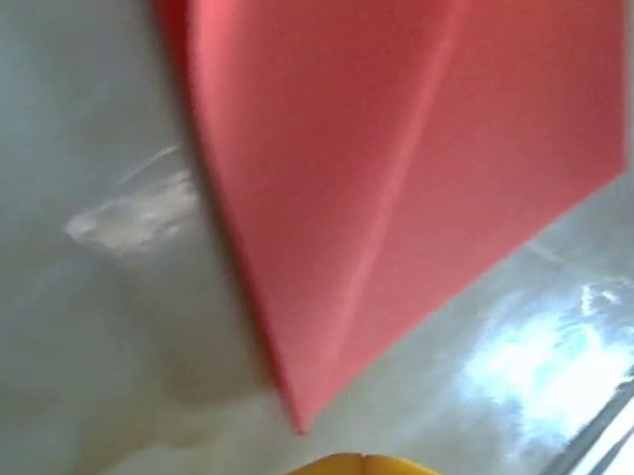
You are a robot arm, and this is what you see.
**Question:** How much is the distance from the surface at [118, 103] to the surface at [389, 360]?
**Answer:** 6.3 cm

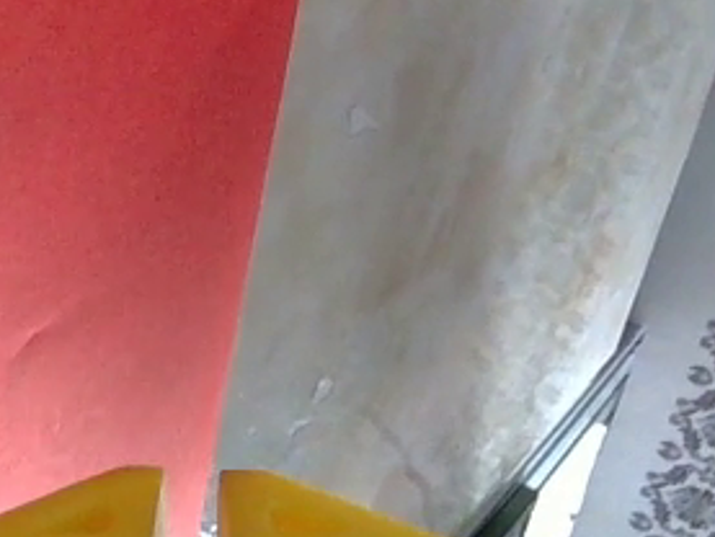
**Question:** How much is the distance from the surface at [615, 212] to the surface at [520, 112]?
**Answer:** 20.2 cm

